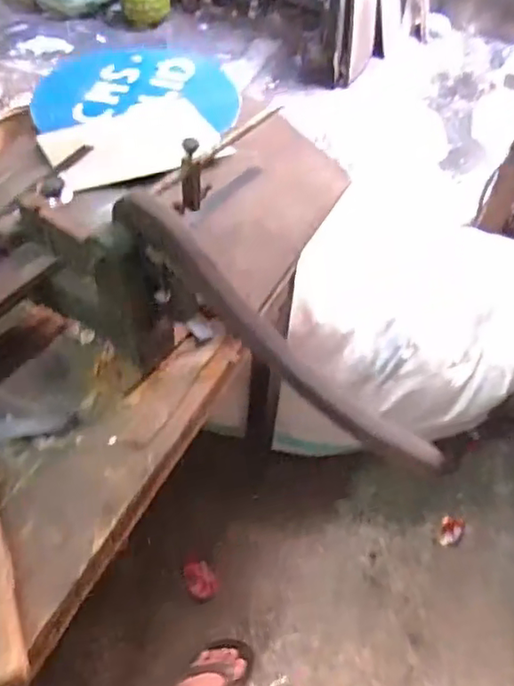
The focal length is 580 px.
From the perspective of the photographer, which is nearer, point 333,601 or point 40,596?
point 40,596

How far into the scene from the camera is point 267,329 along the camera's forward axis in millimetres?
634

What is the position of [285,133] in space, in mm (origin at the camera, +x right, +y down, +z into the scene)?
(52, -392, 1118)

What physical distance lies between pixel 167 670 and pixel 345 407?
687 millimetres

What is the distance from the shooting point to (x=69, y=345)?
80.5cm

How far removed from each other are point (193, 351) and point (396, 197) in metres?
1.668

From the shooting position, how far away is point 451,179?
239.1 cm

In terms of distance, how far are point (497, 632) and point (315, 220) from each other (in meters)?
1.049

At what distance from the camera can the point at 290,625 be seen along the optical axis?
134.3 centimetres

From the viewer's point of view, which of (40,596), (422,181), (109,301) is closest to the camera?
(40,596)

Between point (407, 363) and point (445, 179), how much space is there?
1357 millimetres

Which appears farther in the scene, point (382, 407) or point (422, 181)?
point (422, 181)

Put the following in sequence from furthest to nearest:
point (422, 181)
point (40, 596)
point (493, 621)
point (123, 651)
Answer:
1. point (422, 181)
2. point (493, 621)
3. point (123, 651)
4. point (40, 596)

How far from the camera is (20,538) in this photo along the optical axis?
2.103 ft

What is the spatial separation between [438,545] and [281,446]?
478 mm

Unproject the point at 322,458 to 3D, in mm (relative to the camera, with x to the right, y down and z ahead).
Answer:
(169, 299, 1498)

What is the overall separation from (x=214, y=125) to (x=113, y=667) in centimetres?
111.8

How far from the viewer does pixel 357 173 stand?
8.702ft

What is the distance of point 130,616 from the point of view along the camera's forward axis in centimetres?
123.9

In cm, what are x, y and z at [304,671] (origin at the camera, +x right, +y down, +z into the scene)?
(10.7, 73.7, 127.6)

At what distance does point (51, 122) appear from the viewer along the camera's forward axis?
1.119 m

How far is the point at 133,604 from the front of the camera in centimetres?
125.1

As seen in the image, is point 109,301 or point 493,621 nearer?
point 109,301
